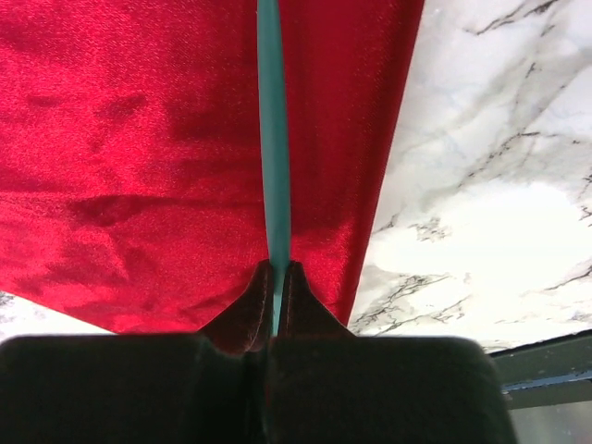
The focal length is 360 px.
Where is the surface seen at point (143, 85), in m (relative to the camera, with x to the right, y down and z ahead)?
(-0.046, -0.041, 0.108)

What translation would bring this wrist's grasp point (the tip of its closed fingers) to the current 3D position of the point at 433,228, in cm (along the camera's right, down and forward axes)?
(6.2, -1.8, 0.2)

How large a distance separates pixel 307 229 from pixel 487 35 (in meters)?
0.091

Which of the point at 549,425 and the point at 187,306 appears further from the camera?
the point at 549,425

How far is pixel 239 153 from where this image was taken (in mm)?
126

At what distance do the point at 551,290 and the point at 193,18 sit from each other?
19.8 centimetres

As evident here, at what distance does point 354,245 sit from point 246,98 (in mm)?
79

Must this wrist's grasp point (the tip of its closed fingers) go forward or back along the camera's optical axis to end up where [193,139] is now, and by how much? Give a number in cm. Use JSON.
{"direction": "back", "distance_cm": 2.7}

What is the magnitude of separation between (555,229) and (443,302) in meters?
0.073

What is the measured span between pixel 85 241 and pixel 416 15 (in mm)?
175

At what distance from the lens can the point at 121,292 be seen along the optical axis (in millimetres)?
223

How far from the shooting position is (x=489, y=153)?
0.388 feet

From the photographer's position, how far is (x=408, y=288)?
191 millimetres

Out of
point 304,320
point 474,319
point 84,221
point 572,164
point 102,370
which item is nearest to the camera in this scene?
point 102,370

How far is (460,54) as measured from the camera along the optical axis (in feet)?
0.310

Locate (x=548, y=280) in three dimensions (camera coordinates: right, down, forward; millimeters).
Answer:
(121, 28, 174)

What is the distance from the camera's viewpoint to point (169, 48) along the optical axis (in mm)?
98

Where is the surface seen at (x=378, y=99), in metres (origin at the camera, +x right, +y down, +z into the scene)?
(0.023, -0.036, 0.104)

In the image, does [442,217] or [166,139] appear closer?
[166,139]

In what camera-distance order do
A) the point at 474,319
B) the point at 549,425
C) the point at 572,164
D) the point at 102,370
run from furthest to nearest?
1. the point at 549,425
2. the point at 474,319
3. the point at 572,164
4. the point at 102,370

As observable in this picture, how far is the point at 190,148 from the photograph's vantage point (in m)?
0.126

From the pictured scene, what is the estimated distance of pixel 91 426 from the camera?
0.029m

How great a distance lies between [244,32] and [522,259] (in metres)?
0.150

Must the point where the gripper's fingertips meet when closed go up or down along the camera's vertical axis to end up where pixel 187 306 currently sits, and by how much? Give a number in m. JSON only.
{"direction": "down", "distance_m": 0.033}

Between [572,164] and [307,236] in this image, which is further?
[307,236]

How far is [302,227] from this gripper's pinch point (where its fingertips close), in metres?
0.020

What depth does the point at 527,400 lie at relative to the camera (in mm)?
322
